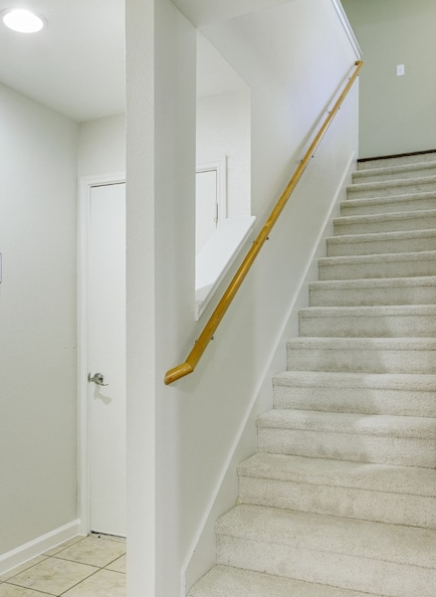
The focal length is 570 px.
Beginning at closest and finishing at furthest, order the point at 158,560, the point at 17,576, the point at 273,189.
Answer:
1. the point at 158,560
2. the point at 17,576
3. the point at 273,189

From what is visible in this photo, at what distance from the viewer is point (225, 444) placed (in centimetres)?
256

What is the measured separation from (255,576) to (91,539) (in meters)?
1.35

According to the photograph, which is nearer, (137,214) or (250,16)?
(137,214)

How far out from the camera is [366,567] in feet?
6.96

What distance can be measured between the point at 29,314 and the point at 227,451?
1.30 metres

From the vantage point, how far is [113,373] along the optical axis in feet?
10.8

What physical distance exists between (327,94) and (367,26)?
2415 millimetres

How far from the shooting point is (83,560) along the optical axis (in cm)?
292

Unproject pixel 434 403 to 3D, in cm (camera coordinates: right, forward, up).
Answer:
(104, 275, -50)

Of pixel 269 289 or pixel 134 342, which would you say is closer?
pixel 134 342

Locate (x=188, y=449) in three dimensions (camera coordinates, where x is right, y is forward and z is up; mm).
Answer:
(-118, 2231, -598)

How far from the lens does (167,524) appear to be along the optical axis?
6.74ft

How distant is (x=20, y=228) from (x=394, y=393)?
6.87ft

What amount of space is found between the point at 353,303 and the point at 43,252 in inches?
77.4

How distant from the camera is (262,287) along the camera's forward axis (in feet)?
10.1

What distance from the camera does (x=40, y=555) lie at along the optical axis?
2996mm

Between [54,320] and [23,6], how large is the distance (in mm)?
1628

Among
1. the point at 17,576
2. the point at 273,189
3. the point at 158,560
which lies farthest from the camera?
the point at 273,189

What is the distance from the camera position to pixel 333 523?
2332 millimetres

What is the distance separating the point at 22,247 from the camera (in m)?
2.99

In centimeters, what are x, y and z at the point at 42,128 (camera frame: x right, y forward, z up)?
(-97, 315, 94)

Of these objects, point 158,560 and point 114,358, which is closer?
point 158,560
